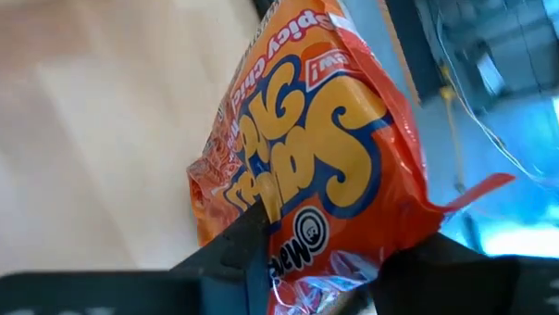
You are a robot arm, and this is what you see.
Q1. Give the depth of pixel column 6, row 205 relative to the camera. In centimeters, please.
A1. roughly 22.0 centimeters

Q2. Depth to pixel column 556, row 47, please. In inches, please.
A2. roughly 101.1 inches

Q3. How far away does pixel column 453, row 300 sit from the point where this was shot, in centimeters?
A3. roughly 4.8 centimeters

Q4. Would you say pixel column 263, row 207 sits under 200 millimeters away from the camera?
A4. yes

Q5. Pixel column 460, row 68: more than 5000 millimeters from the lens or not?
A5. no

